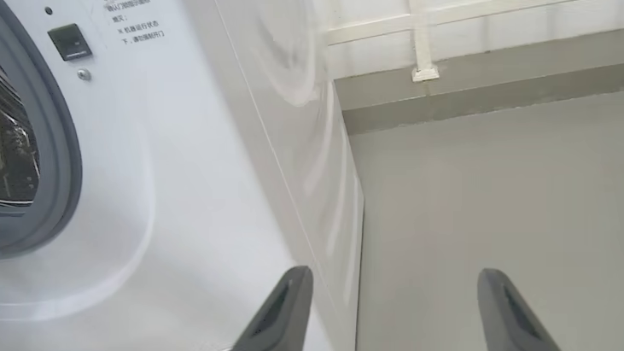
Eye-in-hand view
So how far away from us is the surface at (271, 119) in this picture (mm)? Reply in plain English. Its depth is about 383 millimetres.
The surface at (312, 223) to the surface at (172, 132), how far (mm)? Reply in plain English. approx 178 millimetres
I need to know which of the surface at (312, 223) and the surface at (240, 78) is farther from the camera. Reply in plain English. I think the surface at (312, 223).
